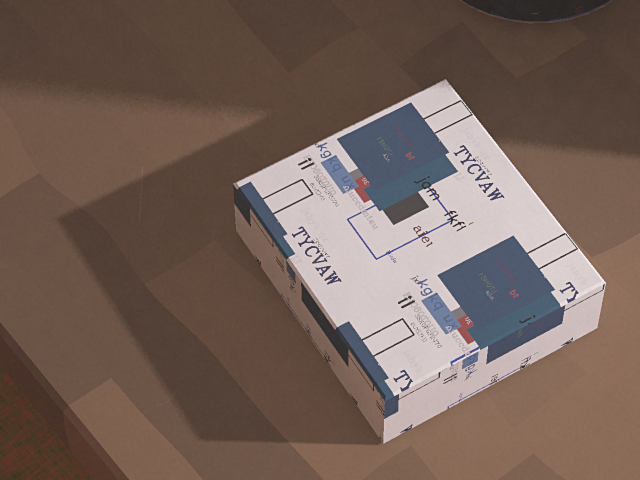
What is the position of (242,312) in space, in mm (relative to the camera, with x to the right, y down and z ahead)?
(-23, 21, 650)

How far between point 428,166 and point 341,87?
0.061 m

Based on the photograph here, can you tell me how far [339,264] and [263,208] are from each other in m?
0.029

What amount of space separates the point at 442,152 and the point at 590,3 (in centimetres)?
8.6

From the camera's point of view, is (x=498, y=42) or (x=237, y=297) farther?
(x=498, y=42)

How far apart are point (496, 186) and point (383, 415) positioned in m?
0.078

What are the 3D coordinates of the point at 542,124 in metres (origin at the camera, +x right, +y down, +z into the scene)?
(0.069, -0.036, 0.686)

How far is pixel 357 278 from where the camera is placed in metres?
0.625

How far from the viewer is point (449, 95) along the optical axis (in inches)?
25.95

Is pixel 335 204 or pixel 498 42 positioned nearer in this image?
pixel 335 204

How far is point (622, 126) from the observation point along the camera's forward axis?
2.248 feet

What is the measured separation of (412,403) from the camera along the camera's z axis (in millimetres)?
616

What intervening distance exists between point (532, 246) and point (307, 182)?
6.8 cm

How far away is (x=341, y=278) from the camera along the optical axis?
625 mm

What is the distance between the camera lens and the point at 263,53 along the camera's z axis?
701 millimetres

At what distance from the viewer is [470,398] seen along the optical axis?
63.4 centimetres

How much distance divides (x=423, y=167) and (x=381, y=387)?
0.242ft

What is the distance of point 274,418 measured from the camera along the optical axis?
2.071 ft

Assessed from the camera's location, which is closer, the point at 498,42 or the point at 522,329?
the point at 522,329

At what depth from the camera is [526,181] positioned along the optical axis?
2.213ft

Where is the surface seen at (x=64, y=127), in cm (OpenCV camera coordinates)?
(-7.9, -3.5, 68.7)
